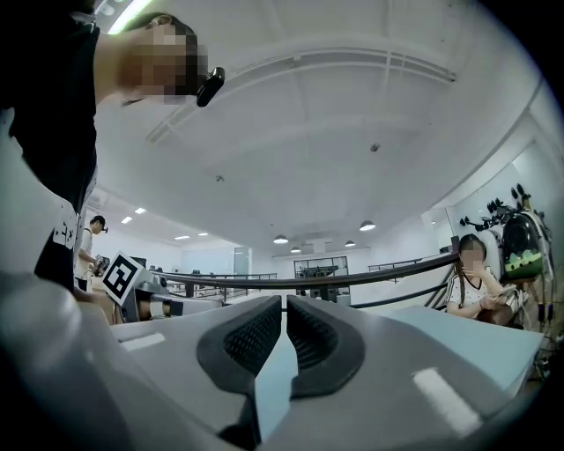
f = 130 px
<question>What's the camera depth reading for the spot at pixel (282, 264)? Answer in a sentence.</question>
<answer>It's about 789cm away.</answer>
<question>Is the spot at pixel (300, 157) more remote from the camera than the spot at pixel (222, 112)? Write 1 for yes and 0 for no.</question>
<answer>1</answer>
<question>What is the distance between the camera and the spot at pixel (226, 136)? Tell me briefly.</question>
<answer>Looks like 225cm.</answer>
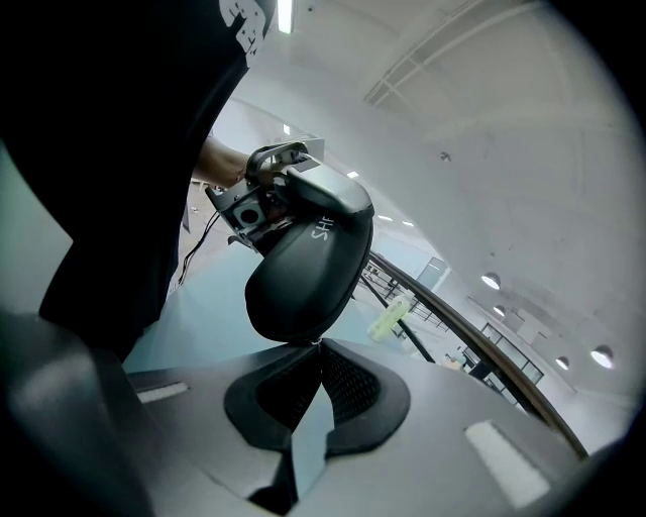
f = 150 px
<question>What's the camera depth reading for the case @ (304, 264)? Answer in a sentence.</question>
<answer>It's about 9cm away.</answer>
<question>Is the spot at pixel (259, 173) more remote from the camera than the spot at pixel (333, 203)? Write 1 for yes and 0 for no.</question>
<answer>1</answer>
<question>What is the distance between the camera and the spot at pixel (338, 141)? Tell me briefly.</question>
<answer>Looks like 251cm.</answer>
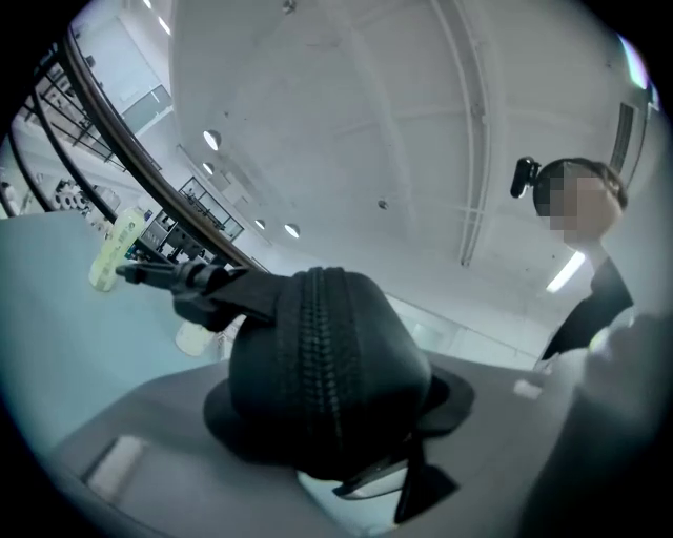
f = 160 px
<question>What's the camera depth reading for the spot at pixel (311, 227)? Answer in a sentence.</question>
<answer>It's about 575cm away.</answer>
<question>Is the spot at pixel (280, 186) more remote from the camera than the spot at pixel (419, 246)? Write 1 for yes and 0 for no.</question>
<answer>1</answer>
<question>What is the distance between the camera and the spot at pixel (243, 202)? Tell me briefly.</question>
<answer>Looks like 564cm.</answer>
